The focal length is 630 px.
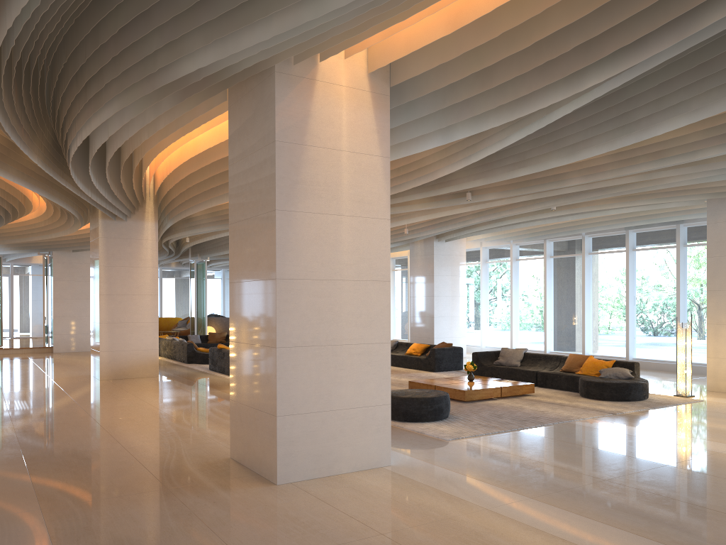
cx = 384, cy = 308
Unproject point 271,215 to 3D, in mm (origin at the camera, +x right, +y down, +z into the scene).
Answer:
(-1045, -859, 5785)

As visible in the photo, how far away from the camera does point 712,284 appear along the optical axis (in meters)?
11.7

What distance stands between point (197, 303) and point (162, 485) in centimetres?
2082

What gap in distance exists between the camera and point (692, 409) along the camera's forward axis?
9689mm

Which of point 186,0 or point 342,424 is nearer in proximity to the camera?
point 186,0

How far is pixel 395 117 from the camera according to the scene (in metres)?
7.18

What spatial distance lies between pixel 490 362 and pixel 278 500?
9.04 meters

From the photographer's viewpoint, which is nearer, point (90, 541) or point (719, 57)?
point (90, 541)

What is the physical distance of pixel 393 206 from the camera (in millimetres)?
12592

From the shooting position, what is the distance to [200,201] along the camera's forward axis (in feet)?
39.3

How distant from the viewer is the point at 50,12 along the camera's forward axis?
4.62 m

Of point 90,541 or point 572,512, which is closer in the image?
point 90,541

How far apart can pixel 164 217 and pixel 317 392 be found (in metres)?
10.1

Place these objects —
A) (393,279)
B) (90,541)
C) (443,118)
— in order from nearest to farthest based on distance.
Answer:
(90,541), (443,118), (393,279)

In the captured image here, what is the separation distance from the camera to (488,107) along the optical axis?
6.31 meters

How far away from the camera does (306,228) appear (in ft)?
19.3

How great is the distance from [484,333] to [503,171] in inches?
462

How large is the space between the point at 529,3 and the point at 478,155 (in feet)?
10.9

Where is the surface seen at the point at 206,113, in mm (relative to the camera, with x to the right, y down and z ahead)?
(-2224, -2440, 7850)

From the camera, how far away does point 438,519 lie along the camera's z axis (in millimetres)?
4788

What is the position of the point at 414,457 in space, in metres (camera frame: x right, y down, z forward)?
(0.32, 1.59, 6.75)

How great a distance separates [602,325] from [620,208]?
15.8 feet

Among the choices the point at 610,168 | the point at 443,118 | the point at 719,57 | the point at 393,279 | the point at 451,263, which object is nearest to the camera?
the point at 719,57
